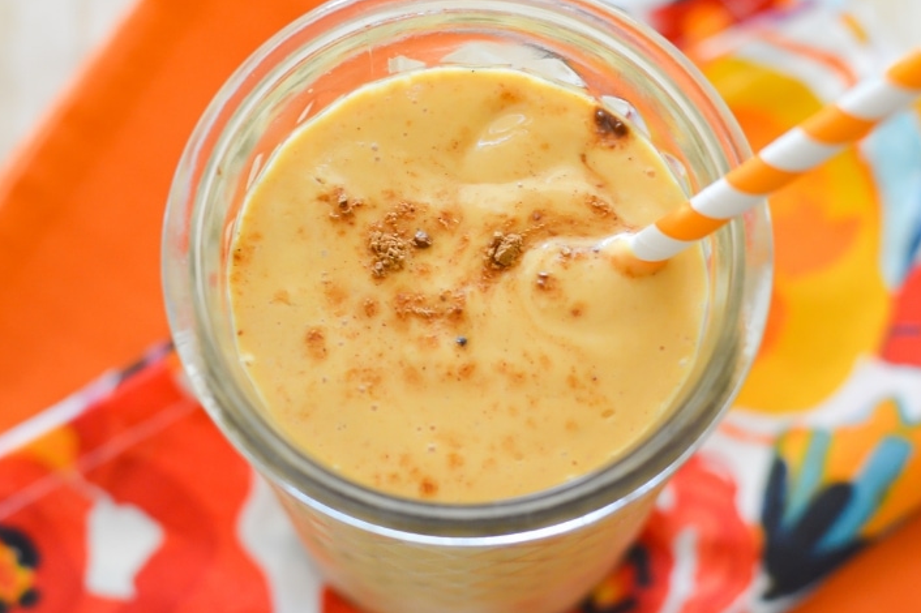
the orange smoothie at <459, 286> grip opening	7.4 cm
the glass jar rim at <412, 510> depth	24.1 cm
